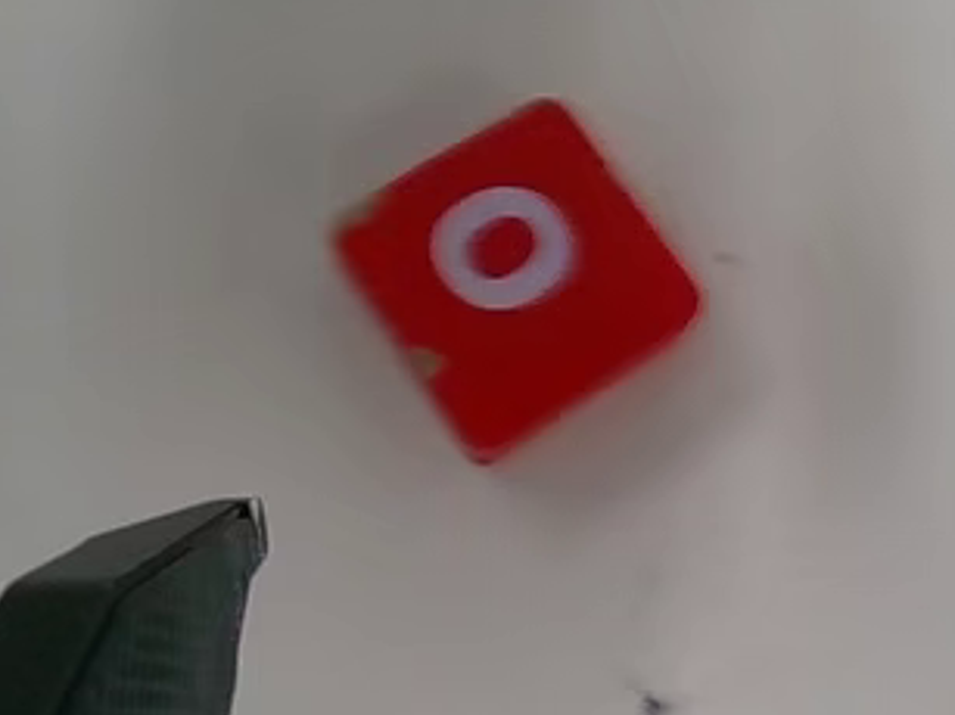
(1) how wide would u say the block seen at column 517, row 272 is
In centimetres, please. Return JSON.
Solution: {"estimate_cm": 3.6}
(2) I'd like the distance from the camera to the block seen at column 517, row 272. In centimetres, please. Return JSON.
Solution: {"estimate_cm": 15.5}
